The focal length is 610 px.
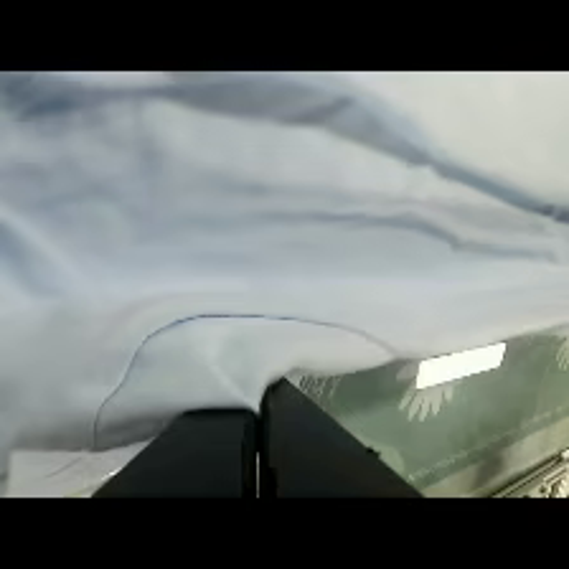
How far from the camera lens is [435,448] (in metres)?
0.533

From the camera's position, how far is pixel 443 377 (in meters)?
0.506

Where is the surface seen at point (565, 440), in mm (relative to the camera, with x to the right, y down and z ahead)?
(384, 188, 781)

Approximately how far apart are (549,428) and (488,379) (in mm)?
215

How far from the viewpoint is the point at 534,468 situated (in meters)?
0.730

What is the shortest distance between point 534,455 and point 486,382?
21.2 centimetres

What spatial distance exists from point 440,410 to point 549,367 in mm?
225

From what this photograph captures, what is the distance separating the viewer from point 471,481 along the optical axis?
0.606m

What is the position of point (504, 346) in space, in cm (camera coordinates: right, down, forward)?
(22.6, 5.0, 57.7)

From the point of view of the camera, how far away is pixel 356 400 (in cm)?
42.2

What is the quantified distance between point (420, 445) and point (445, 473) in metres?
0.073

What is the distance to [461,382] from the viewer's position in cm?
53.4

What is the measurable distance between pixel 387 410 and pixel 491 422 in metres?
0.205

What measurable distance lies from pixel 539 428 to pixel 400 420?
1.046 ft

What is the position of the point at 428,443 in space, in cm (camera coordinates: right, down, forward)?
(13.9, 12.7, 52.0)

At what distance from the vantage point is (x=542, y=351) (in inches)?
25.41

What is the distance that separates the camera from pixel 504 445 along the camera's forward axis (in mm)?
645

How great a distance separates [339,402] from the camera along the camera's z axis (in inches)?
16.06
